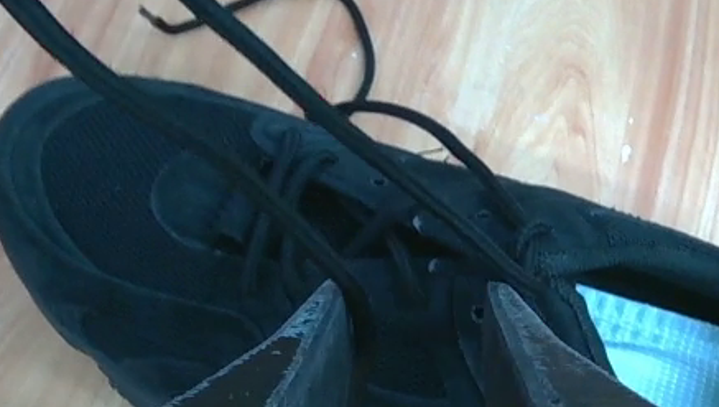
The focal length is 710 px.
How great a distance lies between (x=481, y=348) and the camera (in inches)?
6.35

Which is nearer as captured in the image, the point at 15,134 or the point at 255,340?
the point at 255,340

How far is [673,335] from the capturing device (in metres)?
0.212

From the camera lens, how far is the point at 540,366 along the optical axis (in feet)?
0.319

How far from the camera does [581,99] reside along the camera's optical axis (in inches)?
11.65

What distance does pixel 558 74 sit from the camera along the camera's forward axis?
0.981ft

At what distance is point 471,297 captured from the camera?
0.166 m

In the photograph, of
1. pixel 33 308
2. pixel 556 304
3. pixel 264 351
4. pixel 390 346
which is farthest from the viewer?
pixel 33 308

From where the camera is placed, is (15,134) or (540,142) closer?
(15,134)

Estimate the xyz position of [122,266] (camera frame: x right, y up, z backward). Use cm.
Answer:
(-6.3, -1.7, -19.8)

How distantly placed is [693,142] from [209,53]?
205 mm

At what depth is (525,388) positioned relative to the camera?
97 mm

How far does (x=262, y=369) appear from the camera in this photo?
0.097 meters

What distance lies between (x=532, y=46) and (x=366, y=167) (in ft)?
0.486

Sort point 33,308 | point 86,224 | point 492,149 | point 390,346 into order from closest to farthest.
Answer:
point 390,346
point 86,224
point 33,308
point 492,149

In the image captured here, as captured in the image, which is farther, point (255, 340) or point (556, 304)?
point (255, 340)

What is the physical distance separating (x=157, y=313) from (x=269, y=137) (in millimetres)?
56

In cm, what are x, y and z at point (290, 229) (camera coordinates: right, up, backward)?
(-1.7, -0.7, -18.4)

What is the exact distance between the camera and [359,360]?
0.181m

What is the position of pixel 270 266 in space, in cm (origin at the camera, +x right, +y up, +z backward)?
(-2.3, -1.6, -18.7)

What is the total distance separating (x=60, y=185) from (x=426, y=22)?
16.6 cm

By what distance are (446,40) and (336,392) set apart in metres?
0.204

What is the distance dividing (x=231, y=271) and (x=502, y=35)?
0.571 ft
